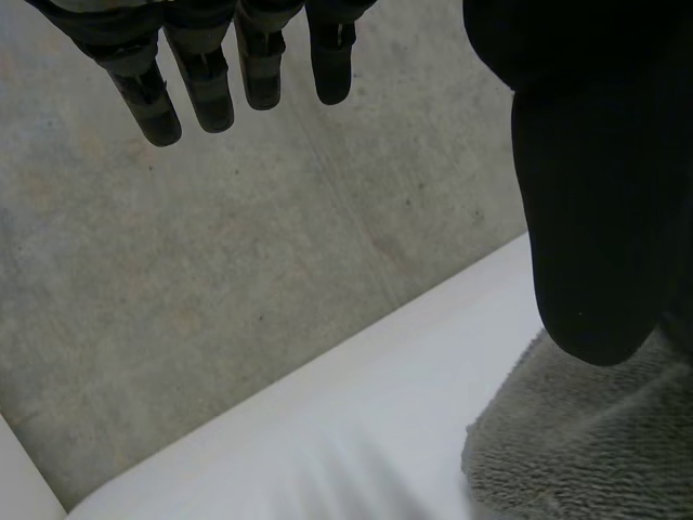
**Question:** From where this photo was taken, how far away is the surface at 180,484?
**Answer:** Depth: 0.490 m.

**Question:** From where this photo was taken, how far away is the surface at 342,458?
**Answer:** Depth: 0.395 m.

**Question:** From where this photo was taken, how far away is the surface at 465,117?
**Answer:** Depth: 0.761 m.

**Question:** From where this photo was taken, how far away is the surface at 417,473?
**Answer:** Depth: 0.331 m.

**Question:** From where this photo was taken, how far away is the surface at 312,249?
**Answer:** Depth: 0.687 m.

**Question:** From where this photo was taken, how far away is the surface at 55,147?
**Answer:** Depth: 0.590 m.

